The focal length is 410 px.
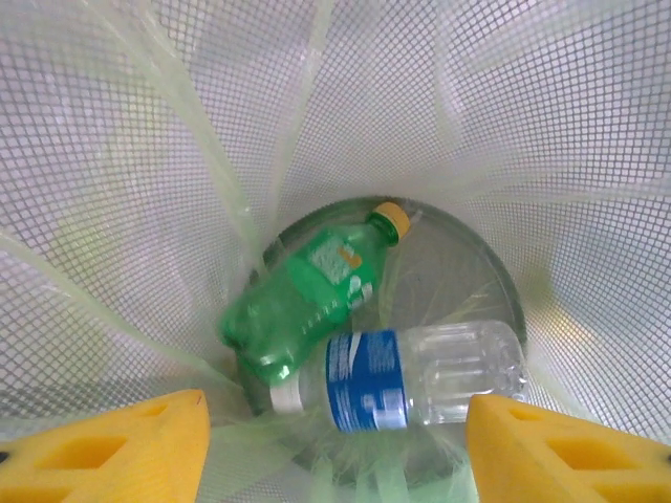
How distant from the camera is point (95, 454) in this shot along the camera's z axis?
0.072 meters

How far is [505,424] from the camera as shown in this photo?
75mm

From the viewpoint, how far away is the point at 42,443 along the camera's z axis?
6.7 centimetres

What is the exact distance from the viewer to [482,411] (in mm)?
85

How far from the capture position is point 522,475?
6.8cm

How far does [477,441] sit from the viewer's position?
0.088 m

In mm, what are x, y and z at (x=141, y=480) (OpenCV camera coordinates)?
(-30, 35, 64)

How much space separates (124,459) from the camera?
0.206 feet

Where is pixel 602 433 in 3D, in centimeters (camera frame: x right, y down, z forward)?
(4.6, 3.1, 7.1)

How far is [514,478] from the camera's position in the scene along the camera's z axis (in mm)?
71
